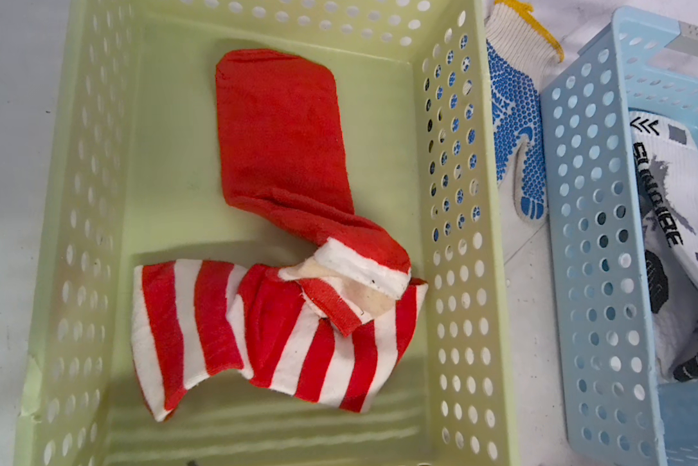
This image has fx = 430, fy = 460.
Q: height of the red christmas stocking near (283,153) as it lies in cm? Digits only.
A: 7.3
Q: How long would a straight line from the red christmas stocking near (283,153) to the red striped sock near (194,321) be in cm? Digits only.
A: 11.8
